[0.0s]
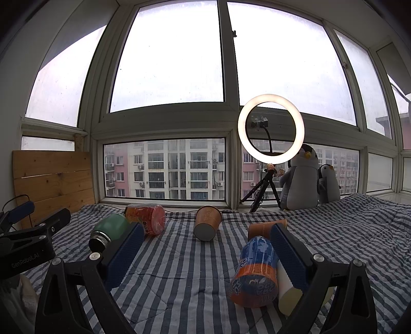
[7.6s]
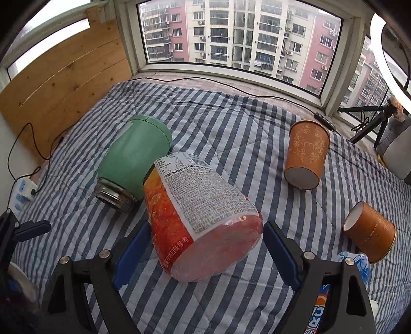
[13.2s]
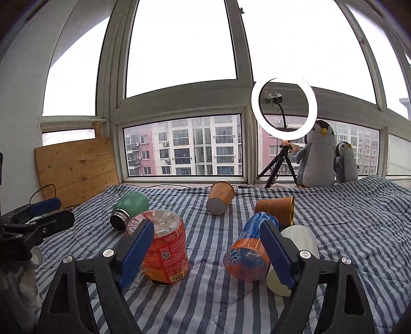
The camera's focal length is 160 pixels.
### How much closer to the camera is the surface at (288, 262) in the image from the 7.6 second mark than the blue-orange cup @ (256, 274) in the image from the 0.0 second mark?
8.8 cm.

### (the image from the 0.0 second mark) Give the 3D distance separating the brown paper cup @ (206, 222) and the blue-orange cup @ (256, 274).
22.2 cm.

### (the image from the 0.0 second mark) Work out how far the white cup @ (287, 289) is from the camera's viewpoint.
13.2 cm.

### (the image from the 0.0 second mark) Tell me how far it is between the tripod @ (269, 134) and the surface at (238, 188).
27.5 cm.

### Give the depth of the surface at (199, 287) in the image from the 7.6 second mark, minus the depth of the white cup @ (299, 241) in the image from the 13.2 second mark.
-2.8 cm.

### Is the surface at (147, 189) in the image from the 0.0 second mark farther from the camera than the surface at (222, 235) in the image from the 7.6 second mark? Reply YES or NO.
YES.

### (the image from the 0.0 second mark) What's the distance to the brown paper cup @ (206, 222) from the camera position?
37.1 cm.

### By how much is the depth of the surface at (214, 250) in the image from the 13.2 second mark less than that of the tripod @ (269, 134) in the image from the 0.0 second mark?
33.4 cm.

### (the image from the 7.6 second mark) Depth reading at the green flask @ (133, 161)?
16.9 cm.

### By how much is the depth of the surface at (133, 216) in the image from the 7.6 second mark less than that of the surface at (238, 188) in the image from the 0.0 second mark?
49.4 cm.

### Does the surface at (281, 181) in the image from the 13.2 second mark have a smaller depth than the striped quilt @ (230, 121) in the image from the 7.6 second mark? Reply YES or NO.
NO.

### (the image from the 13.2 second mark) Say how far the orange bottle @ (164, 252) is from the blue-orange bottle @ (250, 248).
10.9 cm.

